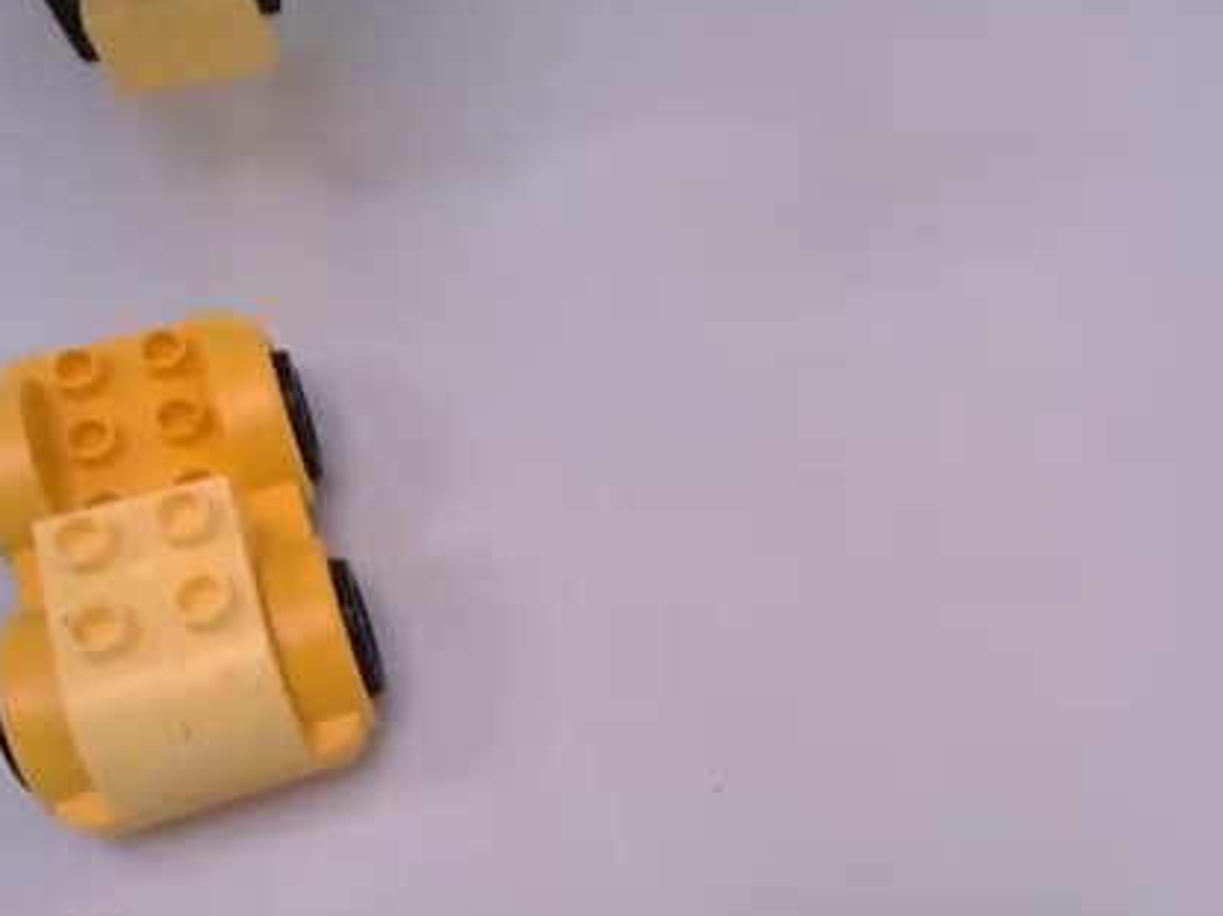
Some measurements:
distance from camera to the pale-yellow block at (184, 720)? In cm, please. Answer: The camera is 18.3 cm from the pale-yellow block at (184, 720).
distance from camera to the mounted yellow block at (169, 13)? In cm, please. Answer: The camera is 22.4 cm from the mounted yellow block at (169, 13).
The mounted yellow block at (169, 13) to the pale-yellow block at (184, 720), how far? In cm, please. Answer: 14.1 cm or so.
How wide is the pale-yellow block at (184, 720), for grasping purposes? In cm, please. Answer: It's about 3.1 cm across.
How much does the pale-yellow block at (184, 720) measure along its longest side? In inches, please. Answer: About 2.1 in, I think.
